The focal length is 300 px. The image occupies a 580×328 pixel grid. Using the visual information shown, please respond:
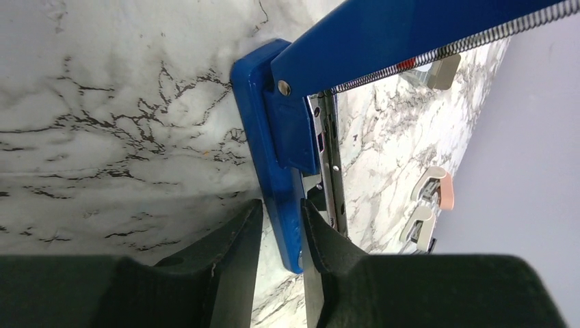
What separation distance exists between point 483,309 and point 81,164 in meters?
0.097

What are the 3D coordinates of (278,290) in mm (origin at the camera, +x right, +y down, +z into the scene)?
(-10, 84, 203)

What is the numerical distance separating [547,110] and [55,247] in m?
0.811

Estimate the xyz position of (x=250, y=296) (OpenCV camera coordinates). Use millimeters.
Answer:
(-17, 53, 121)

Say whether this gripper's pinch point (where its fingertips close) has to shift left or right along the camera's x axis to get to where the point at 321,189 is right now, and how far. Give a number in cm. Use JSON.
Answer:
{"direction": "right", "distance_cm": 2.1}

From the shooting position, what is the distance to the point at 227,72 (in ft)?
0.363

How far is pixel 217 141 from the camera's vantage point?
11.8 centimetres

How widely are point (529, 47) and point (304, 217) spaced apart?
0.764 m

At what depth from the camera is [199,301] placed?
54 millimetres

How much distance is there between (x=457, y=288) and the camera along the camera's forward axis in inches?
1.25

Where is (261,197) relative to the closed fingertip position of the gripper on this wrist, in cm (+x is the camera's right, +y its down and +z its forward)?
(-0.9, -0.3, 0.4)

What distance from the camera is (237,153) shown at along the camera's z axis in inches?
5.09

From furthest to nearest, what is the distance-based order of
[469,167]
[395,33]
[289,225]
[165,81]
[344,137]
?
[469,167] → [344,137] → [289,225] → [165,81] → [395,33]

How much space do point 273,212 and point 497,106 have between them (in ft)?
2.328

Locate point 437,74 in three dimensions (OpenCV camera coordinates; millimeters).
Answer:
(135, -87, 275)

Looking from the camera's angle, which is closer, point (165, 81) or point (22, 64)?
point (22, 64)

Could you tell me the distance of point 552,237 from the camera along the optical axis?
2.019ft

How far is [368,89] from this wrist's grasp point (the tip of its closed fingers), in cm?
10.9

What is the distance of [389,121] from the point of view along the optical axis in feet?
0.830

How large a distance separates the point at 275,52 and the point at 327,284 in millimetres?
93

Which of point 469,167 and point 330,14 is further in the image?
point 469,167

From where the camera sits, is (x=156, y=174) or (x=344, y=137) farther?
(x=344, y=137)

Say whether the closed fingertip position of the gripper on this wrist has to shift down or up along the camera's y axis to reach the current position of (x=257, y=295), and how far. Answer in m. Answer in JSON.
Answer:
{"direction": "down", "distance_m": 0.062}

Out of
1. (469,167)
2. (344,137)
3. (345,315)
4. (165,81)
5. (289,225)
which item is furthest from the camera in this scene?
(469,167)

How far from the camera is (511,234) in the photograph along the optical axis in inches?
25.84

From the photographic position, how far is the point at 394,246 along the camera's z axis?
0.446 m
